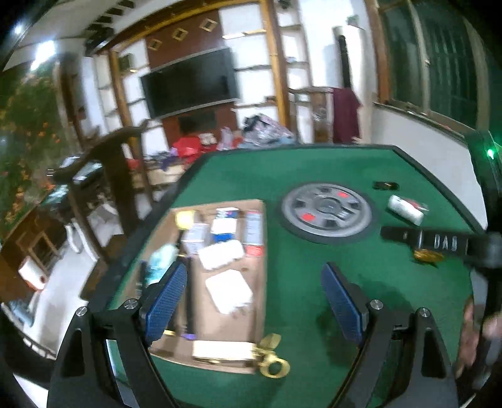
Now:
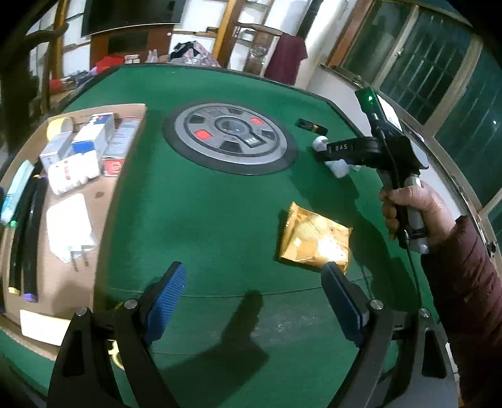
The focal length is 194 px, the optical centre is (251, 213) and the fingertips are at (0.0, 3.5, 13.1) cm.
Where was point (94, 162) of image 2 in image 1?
[240, 249]
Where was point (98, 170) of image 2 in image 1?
[243, 253]
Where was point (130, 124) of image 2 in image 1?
[254, 217]
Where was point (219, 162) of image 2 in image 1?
[325, 237]
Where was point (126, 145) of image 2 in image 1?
[260, 235]
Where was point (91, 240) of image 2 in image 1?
[252, 299]
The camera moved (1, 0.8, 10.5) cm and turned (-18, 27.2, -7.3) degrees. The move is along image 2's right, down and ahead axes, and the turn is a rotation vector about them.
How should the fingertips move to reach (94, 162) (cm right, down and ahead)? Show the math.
In image 1: (240, 249)
Lens distortion: too large to triangulate
Estimated depth: about 14.7 cm
Right of the camera: about -16.3 cm
Down from the camera: about -5.3 cm
From the fingertips = (right, down, depth) - fingertips = (-16.3, -5.3, 14.7) - (0.0, 3.5, 13.1) = (-16.3, -8.8, 1.6) cm
Between the fingers? no
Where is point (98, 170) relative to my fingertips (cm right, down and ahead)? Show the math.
In image 1: (243, 253)
Lens distortion: too large to triangulate
Estimated depth: about 15.6 cm
Right of the camera: about -16.4 cm
Down from the camera: about -4.6 cm
From the fingertips = (right, down, depth) - fingertips = (-16.4, -4.6, 15.6) - (0.0, 3.5, 13.1) = (-16.4, -8.1, 2.5) cm
Between the fingers? no
